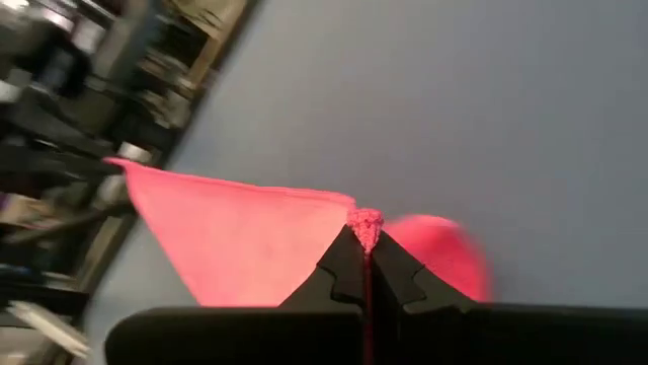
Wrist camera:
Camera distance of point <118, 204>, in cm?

59.8 centimetres.

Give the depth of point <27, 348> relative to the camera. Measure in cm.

63.2 centimetres.

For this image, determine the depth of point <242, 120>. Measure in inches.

18.3 inches.

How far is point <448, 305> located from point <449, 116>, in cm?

20.3 centimetres.

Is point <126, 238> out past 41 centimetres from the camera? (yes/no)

Yes.

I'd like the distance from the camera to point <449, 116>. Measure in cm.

23.5 centimetres.

